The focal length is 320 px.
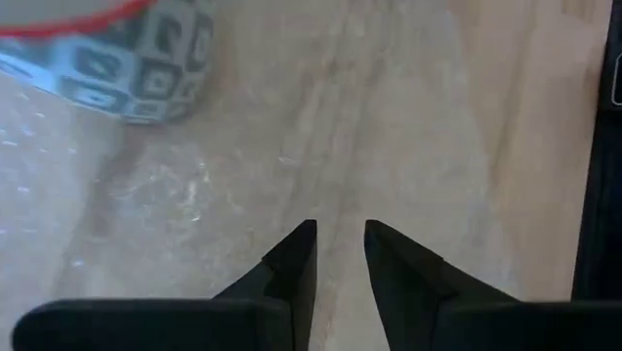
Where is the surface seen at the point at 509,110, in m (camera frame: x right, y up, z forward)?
(0.132, 0.043, 0.208)

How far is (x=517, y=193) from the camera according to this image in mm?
202

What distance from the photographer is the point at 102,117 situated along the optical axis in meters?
0.16

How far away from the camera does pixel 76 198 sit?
0.497ft

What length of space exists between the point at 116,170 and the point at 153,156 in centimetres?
1.8

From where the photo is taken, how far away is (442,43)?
204 millimetres

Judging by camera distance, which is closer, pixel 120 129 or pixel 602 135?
pixel 120 129

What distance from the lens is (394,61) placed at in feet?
0.64

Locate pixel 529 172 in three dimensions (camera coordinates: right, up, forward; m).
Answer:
(0.144, 0.002, 0.205)

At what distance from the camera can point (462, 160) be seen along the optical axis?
197 mm

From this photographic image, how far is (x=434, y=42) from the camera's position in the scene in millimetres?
203

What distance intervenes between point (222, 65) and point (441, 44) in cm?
13.9

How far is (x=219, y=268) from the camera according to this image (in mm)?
159

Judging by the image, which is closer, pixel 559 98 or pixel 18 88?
pixel 18 88

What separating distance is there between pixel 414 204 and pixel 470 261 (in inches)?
1.94

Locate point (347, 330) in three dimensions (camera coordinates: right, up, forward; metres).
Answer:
(0.019, -0.083, 0.168)

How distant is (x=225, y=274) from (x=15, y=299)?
9.2cm

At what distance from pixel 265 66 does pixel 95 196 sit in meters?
0.11

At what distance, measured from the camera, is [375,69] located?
7.55 inches

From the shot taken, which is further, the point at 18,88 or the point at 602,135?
the point at 602,135

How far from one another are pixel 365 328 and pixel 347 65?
150 mm
